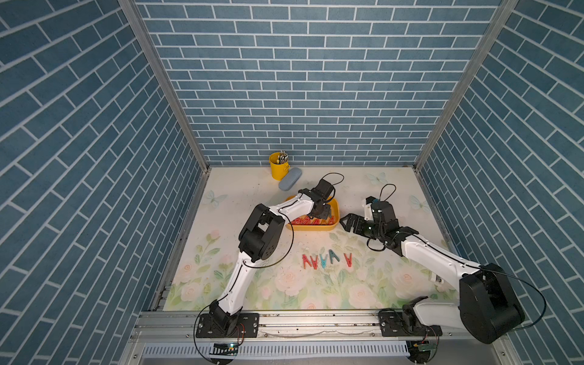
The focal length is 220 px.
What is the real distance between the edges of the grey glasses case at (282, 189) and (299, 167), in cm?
15.8
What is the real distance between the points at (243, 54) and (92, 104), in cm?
49.6
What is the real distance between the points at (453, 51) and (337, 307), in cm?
102.9
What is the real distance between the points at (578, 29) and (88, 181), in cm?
127.9
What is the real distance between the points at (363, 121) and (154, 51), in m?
0.88
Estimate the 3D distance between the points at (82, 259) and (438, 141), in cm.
139.7
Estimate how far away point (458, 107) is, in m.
0.96
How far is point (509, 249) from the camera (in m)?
0.72
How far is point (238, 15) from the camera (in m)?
0.74
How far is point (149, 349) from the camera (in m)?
0.71
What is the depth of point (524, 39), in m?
0.67
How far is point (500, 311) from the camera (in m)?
0.43
